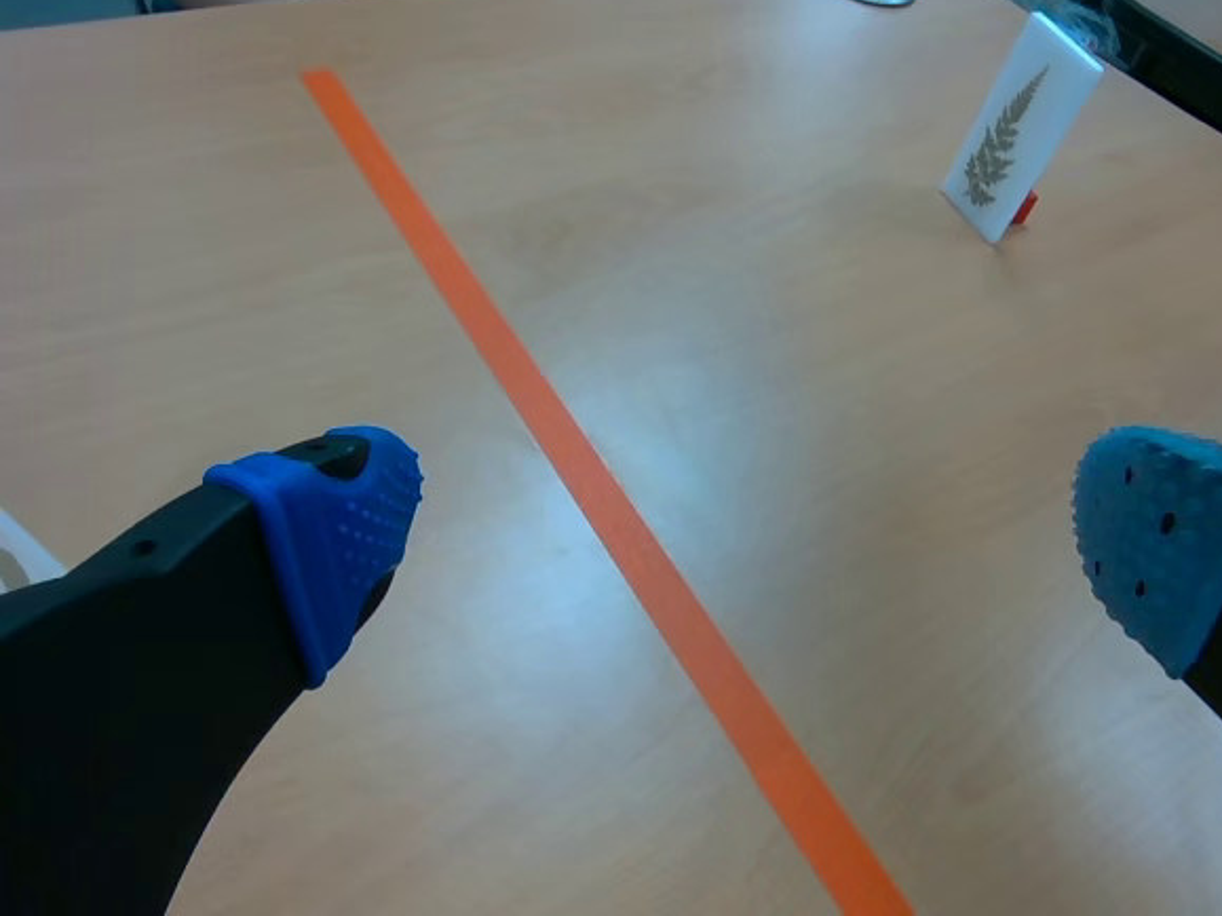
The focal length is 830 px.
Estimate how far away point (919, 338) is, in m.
0.413
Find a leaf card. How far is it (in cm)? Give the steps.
Pixel: (1018, 134)
Edges: (971, 222), (1070, 36)
Size in the image = √((1070 - 971)² + (222 - 36)²) = 211 px
True size ≈ 10.5 cm
Depth = focal length · true size / size in the image = 830 · 10.5 / 211 = 41.3 cm
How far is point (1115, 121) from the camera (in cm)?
56.9
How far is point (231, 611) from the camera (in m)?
0.078
